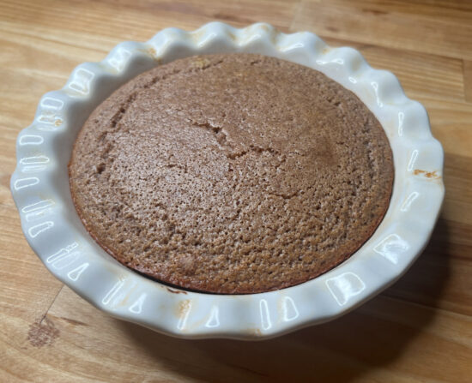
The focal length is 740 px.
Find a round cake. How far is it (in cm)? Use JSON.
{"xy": [231, 172], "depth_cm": 47.0}
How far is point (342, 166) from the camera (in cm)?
48.1
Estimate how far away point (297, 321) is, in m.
0.413
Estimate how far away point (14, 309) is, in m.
0.472
